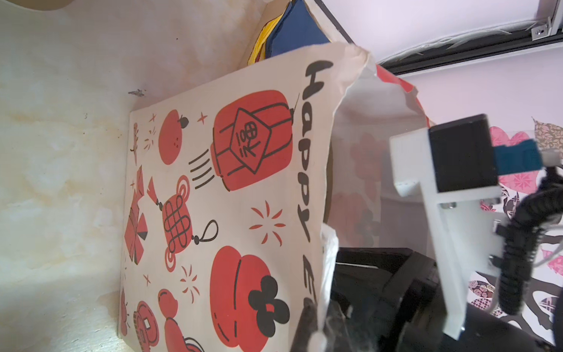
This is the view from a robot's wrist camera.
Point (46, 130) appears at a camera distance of 237 mm.
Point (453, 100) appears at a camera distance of 624 mm.
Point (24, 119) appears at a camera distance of 228 mm.
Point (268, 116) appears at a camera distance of 128 mm.
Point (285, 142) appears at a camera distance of 119 mm.
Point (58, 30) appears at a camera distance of 240 mm.
